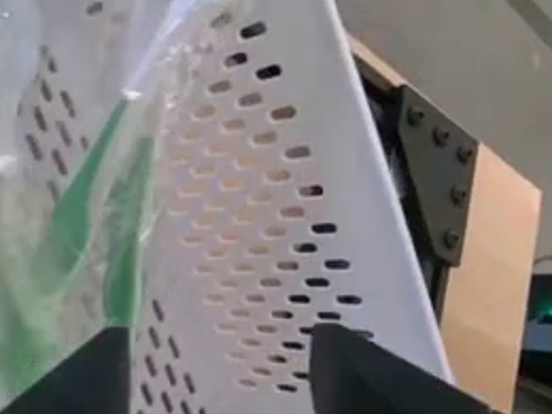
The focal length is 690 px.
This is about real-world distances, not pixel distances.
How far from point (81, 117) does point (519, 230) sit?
27.8 centimetres

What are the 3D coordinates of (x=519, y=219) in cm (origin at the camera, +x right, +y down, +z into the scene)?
(13.0, 0.7, 40.1)

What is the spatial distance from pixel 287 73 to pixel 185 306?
3.66 inches

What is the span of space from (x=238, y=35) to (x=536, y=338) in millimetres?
1271

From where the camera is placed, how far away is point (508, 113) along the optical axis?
228.2cm

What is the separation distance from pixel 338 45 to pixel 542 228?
240.1 centimetres

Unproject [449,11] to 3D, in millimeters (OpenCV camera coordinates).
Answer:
(478, -552, 2071)

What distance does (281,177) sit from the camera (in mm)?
177

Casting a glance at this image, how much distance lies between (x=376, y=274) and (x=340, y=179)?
0.027 m

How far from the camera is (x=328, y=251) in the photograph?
0.600 ft

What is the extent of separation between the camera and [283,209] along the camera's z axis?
0.596 feet

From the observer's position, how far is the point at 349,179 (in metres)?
0.172

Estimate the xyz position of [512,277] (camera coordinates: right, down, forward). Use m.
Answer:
(0.125, 0.038, 0.395)

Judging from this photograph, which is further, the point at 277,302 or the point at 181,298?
the point at 181,298

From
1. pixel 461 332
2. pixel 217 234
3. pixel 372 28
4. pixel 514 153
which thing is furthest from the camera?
pixel 514 153

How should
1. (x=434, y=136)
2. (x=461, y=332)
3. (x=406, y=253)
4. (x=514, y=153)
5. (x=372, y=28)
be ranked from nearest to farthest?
(x=406, y=253) < (x=434, y=136) < (x=461, y=332) < (x=372, y=28) < (x=514, y=153)

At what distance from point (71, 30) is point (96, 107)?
0.076 ft

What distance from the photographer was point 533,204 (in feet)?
1.375

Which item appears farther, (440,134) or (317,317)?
(440,134)

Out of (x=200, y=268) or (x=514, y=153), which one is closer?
(x=200, y=268)

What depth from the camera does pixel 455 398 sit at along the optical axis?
0.263ft

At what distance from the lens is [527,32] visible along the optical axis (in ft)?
7.900

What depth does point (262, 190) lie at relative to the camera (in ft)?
0.593
